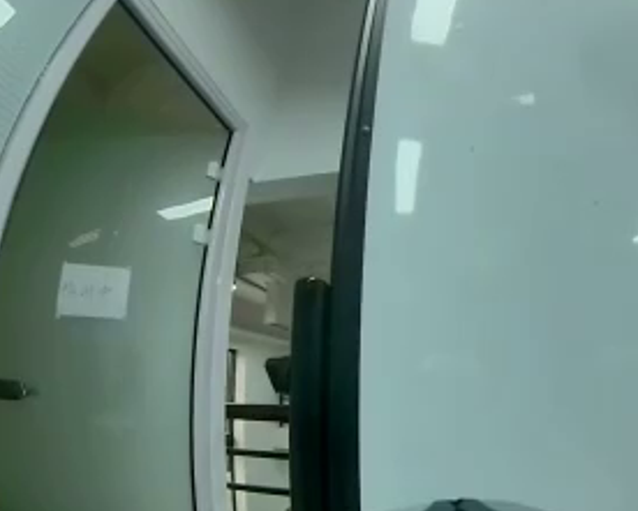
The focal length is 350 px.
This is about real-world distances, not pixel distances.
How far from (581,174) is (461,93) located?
111mm

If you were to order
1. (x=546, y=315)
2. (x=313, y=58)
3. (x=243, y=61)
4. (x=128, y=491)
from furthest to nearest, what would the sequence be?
(x=313, y=58), (x=243, y=61), (x=128, y=491), (x=546, y=315)

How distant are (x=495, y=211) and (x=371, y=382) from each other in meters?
0.139

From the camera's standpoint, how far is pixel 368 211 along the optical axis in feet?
0.774

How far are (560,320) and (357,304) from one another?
130 millimetres

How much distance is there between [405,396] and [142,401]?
4.631 feet

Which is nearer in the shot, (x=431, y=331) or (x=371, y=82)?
(x=431, y=331)

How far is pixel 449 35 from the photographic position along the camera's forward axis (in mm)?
280

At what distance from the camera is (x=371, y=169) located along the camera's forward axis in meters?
0.247

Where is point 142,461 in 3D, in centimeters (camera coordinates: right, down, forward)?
(-73.3, 73.5, 122.2)

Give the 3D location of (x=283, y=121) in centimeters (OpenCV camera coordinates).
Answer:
(-21.3, -72.8, 198.7)

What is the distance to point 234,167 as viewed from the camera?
178.1cm

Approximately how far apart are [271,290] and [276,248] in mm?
366

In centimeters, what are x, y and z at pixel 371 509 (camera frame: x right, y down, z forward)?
(2.2, 14.8, 17.0)

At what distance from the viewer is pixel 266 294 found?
3.090 m

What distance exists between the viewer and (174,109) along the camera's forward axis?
1.537m

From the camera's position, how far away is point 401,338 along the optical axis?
0.661 ft

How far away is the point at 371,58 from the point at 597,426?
32.5 centimetres

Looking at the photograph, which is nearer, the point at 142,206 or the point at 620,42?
the point at 620,42

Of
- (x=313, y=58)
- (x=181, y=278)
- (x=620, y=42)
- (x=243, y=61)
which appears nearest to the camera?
(x=620, y=42)

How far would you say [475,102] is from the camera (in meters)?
0.248

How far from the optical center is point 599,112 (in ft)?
0.721
